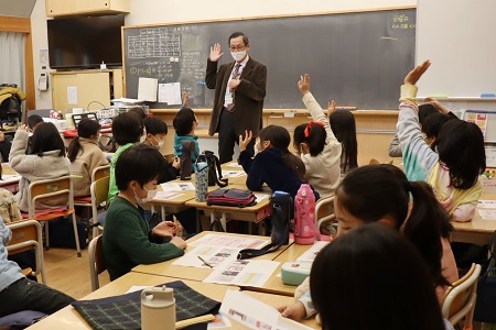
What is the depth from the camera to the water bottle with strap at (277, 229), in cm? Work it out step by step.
Edge pixels: (281, 191), (242, 259)
True span across the line of sight ≈ 35.8 cm
Apparent span = sqrt((281 - 242)^2 + (259 - 191)^2) = 78 px
Focal length ≈ 570 px
Distance = focal length * true span / apparent span = 570 * 35.8 / 78 = 261.6 cm
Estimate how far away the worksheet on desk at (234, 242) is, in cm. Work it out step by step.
Edge pixels: (197, 239), (268, 242)
True span across the line of sight ≈ 33.9 cm
Apparent span = sqrt((268 - 197)^2 + (242 - 239)^2) = 71 px
Distance = focal length * true span / apparent span = 570 * 33.9 / 71 = 272.2 cm
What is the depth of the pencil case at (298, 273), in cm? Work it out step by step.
Edge pixels: (280, 273), (309, 273)
True span across the line of sight ≈ 10.8 cm
Apparent span = 309 - 280 = 29 px
Distance = focal length * true span / apparent span = 570 * 10.8 / 29 = 212.3 cm
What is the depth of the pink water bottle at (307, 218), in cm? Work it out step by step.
Edge pixels: (306, 183), (306, 244)
True span across the line of sight ≈ 28.2 cm
Apparent span = 244 - 183 = 61 px
Distance = focal length * true span / apparent span = 570 * 28.2 / 61 = 263.5 cm
